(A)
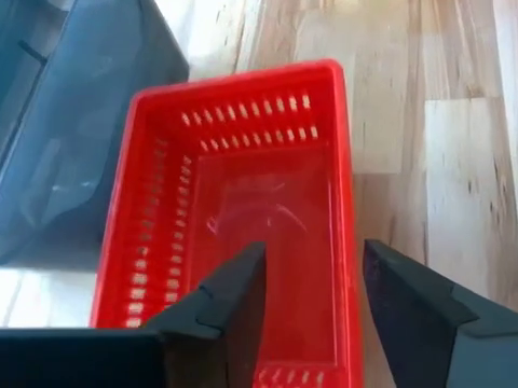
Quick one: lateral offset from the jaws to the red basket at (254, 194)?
Left by 3.1 centimetres

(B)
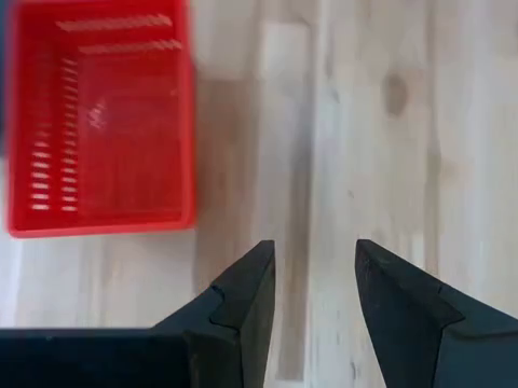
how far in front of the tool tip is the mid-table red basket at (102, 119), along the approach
17.8 centimetres

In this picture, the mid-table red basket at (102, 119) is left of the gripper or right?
Left

